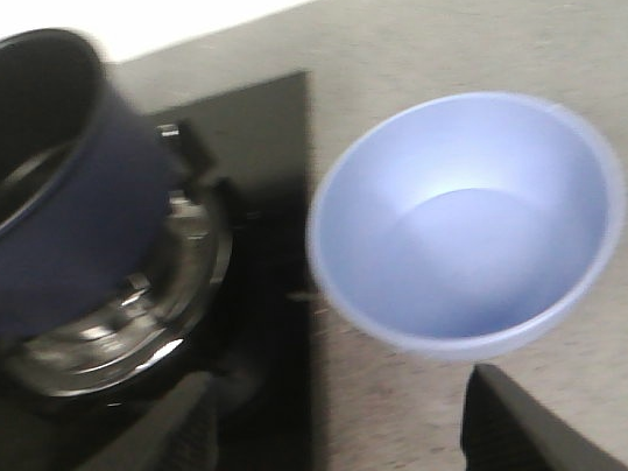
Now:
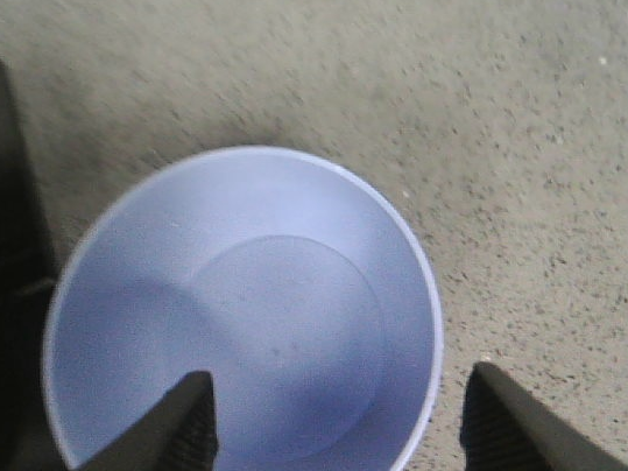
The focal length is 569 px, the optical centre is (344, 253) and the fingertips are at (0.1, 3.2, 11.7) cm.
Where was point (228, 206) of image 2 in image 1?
[450, 154]
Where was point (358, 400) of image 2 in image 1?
[526, 316]
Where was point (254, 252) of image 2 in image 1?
[461, 197]
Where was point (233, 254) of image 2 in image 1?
[444, 198]
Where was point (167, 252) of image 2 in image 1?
[397, 179]
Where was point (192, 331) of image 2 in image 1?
[402, 250]
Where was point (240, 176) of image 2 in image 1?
[467, 119]
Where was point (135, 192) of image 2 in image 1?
[384, 124]
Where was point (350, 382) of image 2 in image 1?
[521, 302]
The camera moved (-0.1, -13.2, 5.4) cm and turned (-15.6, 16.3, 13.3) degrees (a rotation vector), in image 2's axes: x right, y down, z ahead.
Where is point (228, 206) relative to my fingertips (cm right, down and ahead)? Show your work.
Same point in image 1: (450, 154)
Lens distortion: small
With the camera's turn undone = (450, 154) rotated by (15.6, -16.3, -13.3) degrees = (242, -21)
Shift in y = -21 − 206 = -227 px
Pixels from centre = -21 − 253 = -274 px
Depth = (focal length × move down − pixels from centre × move ahead) ÷ shift = (569 × (-13.2) − (-274) × 5.4) ÷ (-227) = (-7510.8 − (-1479.6)) ÷ (-227) = -6031.2 ÷ (-227) = 26.6 cm
Right of the camera = (x − centre x) × depth ÷ focal length = (228 − 344) × 26.6 ÷ 569 = -5.4 cm
Down from the camera = (y − centre y) × depth ÷ focal length = (206 − 253) × 26.6 ÷ 569 = -2.2 cm
From the fingertips = (right, down, depth) − fingertips = (-5.4, -2.2, 26.6) − (0.1, 3.2, 11.7) = (-5.5, -5.4, 14.9) cm
Between the fingers? no
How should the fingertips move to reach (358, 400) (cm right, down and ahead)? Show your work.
Same point in image 1: (526, 316)
Lens distortion: small
With the camera's turn undone = (526, 316) rotated by (15.6, -16.3, -13.3) degrees = (351, 137)
Shift in y = 137 − 400 = -263 px
Pixels from centre = 137 − 253 = -116 px
Depth = (focal length × move down − pixels from centre × move ahead) ÷ shift = (569 × (-13.2) − (-116) × 5.4) ÷ (-263) = (-7510.8 − (-626.4)) ÷ (-263) = -6884.4 ÷ (-263) = 26.2 cm
Right of the camera = (x − centre x) × depth ÷ focal length = (358 − 344) × 26.2 ÷ 569 = 0.6 cm
Down from the camera = (y − centre y) × depth ÷ focal length = (400 − 253) × 26.2 ÷ 569 = 6.8 cm
From the fingertips = (right, down, depth) − fingertips = (0.6, 6.8, 26.2) − (0.1, 3.2, 11.7) = (0.5, 3.6, 14.5) cm
Between the fingers? no
